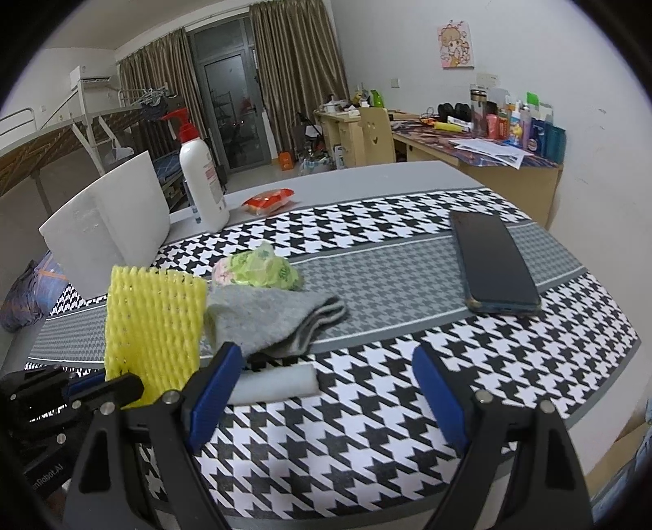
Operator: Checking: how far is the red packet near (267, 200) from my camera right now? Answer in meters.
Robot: It's about 0.351 m away.
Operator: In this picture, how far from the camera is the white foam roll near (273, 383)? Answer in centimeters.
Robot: Approximately 15.1 cm.
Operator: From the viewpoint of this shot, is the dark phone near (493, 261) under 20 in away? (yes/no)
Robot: yes
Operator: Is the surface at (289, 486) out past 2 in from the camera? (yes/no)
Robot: yes
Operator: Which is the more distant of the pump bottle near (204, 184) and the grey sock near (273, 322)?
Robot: Probably the pump bottle.
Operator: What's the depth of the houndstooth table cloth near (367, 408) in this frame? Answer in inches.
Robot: Close to 5.5 in.
